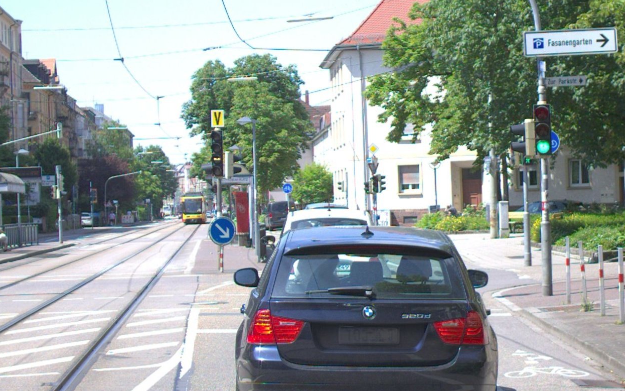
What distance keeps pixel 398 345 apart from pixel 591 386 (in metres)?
5.13

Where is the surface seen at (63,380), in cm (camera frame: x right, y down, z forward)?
(-223, 165, 1545)

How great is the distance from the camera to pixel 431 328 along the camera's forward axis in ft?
34.6

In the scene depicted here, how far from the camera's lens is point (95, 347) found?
19.0 metres

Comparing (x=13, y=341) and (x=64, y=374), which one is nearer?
(x=64, y=374)

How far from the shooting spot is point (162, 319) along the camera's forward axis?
76.4ft

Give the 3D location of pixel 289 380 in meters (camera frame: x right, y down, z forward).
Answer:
(-0.14, 1.12, 10.48)

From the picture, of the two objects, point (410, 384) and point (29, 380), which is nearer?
point (410, 384)

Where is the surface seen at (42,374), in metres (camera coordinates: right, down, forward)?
(-2.50, 1.65, 15.94)

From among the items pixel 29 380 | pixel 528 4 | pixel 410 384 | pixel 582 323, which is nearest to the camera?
pixel 410 384

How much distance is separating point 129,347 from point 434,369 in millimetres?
8771

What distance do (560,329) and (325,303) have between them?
11.3m

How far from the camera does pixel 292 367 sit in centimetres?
1058

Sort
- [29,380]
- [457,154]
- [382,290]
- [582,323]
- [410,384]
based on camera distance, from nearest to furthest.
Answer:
[410,384]
[382,290]
[29,380]
[582,323]
[457,154]

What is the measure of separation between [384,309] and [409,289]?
269 millimetres

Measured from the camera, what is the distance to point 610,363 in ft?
57.0

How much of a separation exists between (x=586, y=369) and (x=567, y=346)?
2.59 metres

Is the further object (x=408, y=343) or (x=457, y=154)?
(x=457, y=154)

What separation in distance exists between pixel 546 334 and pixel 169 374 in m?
6.61

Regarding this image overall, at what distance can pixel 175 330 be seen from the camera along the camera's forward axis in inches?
835

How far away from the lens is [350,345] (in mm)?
10558

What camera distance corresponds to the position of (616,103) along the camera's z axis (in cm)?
4872

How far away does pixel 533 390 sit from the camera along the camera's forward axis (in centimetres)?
1467
